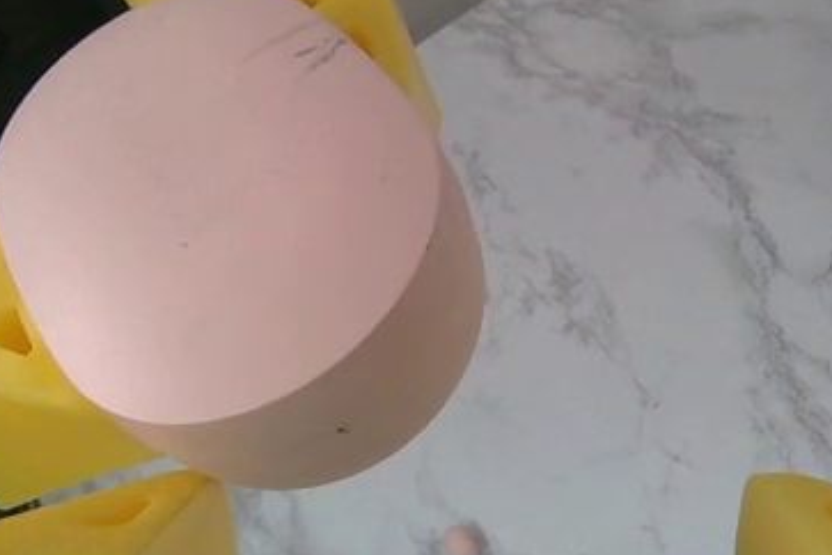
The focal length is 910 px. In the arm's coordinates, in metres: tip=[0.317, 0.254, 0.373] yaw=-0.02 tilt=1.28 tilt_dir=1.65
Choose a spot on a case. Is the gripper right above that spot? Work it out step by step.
Case: pixel (241, 230)
Spot straight below the gripper: (485, 509)
Error right in the picture ≈ -0.011 m
Error up in the picture ≈ 0.012 m
Picture right, in the arm's axes = (cos(yaw), sin(yaw)) = (cos(-0.02), sin(-0.02)) = (1.000, -0.020)
Picture up, in the arm's axes = (-sin(yaw), cos(yaw)) = (0.020, 1.000)
Move = error right * picture right + error up * picture up = -0.011 * (1.000, -0.020) + 0.012 * (0.020, 1.000) = (-0.011, 0.012) m
Target = tip + move = (0.317, 0.254) + (-0.011, 0.012) = (0.306, 0.266) m
Distance to move = sqrt((-0.011)^2 + 0.012^2) = 0.016 m
Lined up (within 0.02 m)? 0.016 < 0.02, so yes
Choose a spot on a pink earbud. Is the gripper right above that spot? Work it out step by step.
Pink earbud: pixel (466, 546)
Spot straight below the gripper: (485, 509)
Error right in the picture ≈ -0.131 m
Error up in the picture ≈ 0.160 m (as if seen from straight overhead; perspective puts the point's pixel below the landing spot)
Picture right, in the arm's axes = (cos(yaw), sin(yaw)) = (cos(-0.02), sin(-0.02)) = (1.000, -0.020)
Picture up, in the arm's axes = (-sin(yaw), cos(yaw)) = (0.020, 1.000)
Move = error right * picture right + error up * picture up = -0.131 * (1.000, -0.020) + 0.160 * (0.020, 1.000) = (-0.128, 0.163) m
Target = tip + move = (0.317, 0.254) + (-0.128, 0.163) = (0.189, 0.417) m
Distance to move = sqrt((-0.128)^2 + 0.163^2) = 0.207 m
Lined up (within 0.02 m)? 0.207 >= 0.02, so no
